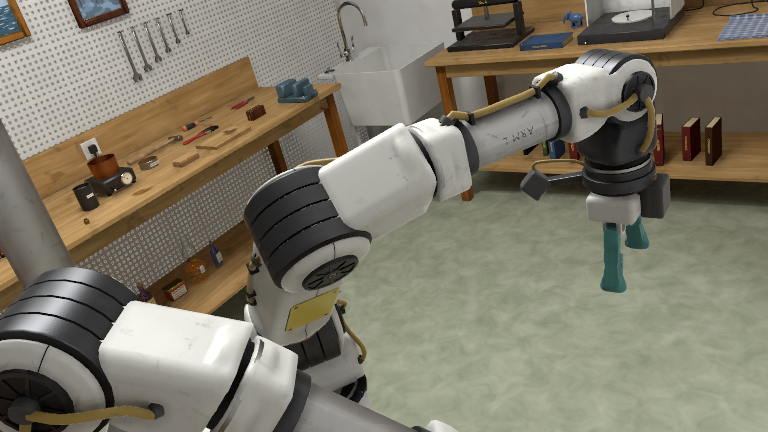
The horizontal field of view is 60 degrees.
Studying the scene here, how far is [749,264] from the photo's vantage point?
2.841 meters

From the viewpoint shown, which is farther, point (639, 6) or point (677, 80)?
point (677, 80)

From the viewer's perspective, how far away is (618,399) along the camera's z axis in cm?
234.3

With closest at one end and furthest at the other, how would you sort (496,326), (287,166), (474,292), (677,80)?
(496,326)
(474,292)
(677,80)
(287,166)

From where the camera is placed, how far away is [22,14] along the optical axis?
2.930 m

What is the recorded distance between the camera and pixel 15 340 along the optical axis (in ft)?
1.235

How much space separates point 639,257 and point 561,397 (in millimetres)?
972

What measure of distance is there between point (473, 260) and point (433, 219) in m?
0.570

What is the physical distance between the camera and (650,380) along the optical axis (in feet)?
7.832

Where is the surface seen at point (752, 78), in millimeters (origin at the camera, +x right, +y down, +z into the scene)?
(1888, -705, 3398)

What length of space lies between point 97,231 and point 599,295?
2093 mm

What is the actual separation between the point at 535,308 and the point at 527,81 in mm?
1725

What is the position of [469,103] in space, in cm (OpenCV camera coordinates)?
(56.8, -74.8, 440.6)

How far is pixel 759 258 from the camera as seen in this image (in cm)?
286.1

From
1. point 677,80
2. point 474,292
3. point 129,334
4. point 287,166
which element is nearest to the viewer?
point 129,334

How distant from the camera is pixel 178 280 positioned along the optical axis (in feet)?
10.853

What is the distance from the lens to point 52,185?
3.062 m

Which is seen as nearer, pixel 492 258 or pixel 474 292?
pixel 474 292

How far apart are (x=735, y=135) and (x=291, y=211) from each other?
3.523 metres

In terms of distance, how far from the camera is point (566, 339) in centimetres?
268.8

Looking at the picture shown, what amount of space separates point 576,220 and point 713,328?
3.502ft

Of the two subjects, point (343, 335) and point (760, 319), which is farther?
point (760, 319)

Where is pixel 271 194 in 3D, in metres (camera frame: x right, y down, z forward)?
(-0.090, -0.017, 0.531)
